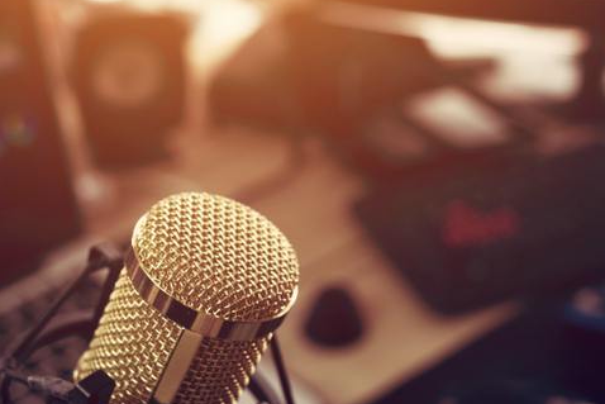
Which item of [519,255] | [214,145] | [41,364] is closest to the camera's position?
[41,364]

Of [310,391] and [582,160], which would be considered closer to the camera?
[310,391]

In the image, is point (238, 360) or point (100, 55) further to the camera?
point (100, 55)

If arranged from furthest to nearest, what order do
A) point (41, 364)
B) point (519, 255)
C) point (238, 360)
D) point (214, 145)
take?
1. point (214, 145)
2. point (519, 255)
3. point (41, 364)
4. point (238, 360)

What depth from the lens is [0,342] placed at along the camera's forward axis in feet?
2.47

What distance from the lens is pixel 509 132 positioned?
1.00m

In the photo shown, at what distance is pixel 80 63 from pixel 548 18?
0.46 m

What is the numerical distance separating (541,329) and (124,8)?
542mm

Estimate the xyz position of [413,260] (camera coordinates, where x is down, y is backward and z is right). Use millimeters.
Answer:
(51, -849, 97)

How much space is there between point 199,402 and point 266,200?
632 mm

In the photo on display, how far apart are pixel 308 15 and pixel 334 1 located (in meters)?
0.05

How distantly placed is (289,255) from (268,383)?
0.27 feet

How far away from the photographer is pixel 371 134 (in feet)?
3.24

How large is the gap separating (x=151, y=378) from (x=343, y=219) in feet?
2.02

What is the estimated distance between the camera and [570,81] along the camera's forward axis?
1.16 metres

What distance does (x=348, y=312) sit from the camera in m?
0.79

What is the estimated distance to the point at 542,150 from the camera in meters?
1.01

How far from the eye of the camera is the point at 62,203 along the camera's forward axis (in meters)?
0.84

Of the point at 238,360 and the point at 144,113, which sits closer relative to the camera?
the point at 238,360

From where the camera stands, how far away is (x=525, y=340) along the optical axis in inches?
31.2

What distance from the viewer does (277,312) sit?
1.07 ft

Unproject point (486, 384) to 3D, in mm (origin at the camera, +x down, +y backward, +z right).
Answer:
(130, -691, 132)

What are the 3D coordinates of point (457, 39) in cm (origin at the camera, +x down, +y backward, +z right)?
(-21, -123, 20)
